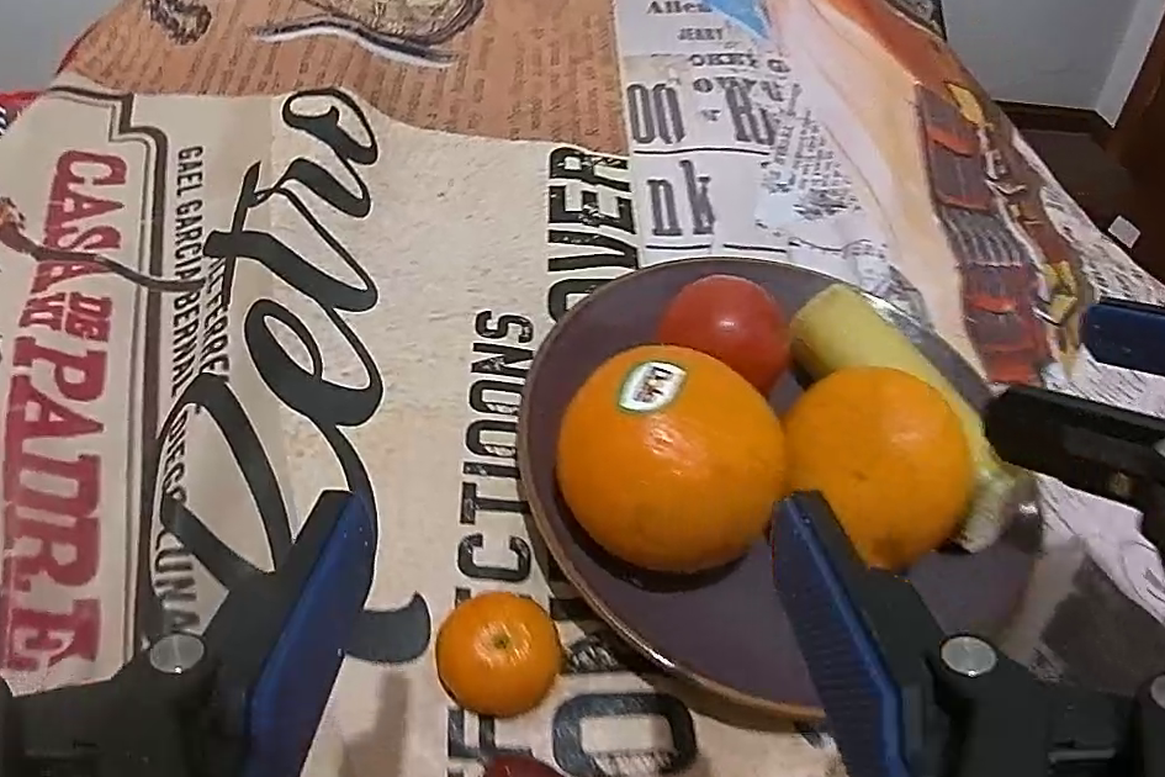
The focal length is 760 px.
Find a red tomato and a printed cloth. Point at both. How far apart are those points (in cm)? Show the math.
Red tomato: pixel (724, 329), depth ≈ 25.0 cm
Printed cloth: pixel (391, 206), depth ≈ 33.5 cm
Difference across the image ≈ 14.3 cm
Depth difference = 33.5 - 25.0 = 8.5 cm
Distance = √(difference across the image² + depth difference²) = √(14.3² + 8.5²) = 16.6 cm
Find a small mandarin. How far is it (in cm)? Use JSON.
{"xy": [499, 653], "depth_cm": 18.1}
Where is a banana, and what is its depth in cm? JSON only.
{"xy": [842, 334], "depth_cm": 27.2}
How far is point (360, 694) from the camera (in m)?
0.188
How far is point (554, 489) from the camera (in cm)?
22.6
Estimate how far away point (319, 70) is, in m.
0.367
